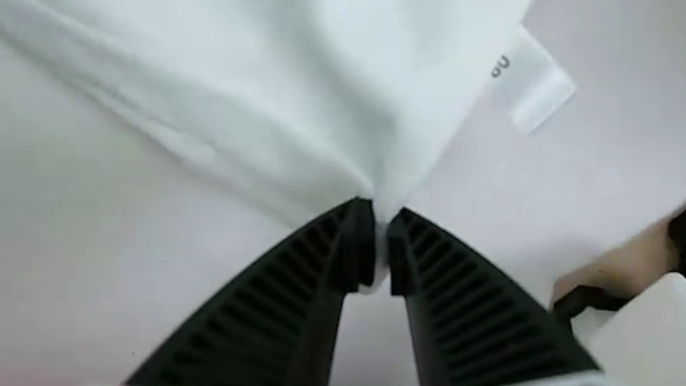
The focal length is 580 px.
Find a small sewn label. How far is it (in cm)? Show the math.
Position in the image: (529, 88)
Edge pixels: (501, 104), (552, 57)
Apparent span = √((552 − 501)² + (104 − 57)²) = 69 px
Physical span ≈ 2.1 cm
Distance = focal length × physical span / apparent span = 580 × 2.1 / 69 = 17.7 cm
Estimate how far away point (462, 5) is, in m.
0.160
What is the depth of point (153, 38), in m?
0.159
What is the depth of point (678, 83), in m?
0.187
